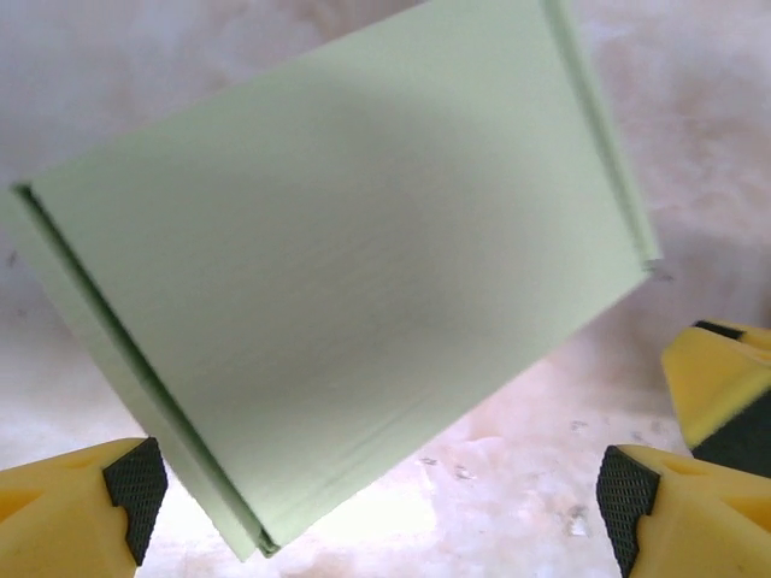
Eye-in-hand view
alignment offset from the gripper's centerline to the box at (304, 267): 18 mm to the left / 28 mm up
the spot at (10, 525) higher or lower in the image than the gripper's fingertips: lower
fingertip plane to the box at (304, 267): 34 mm
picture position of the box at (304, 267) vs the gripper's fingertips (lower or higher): higher
